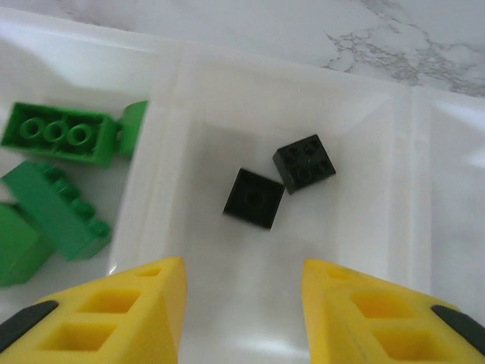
Side of the green brick at pixel [41, 187] the gripper is on (as seen in the image): right
Best lateral move for the gripper to line up with the square four-stud black lego at pixel [304, 164]: right.
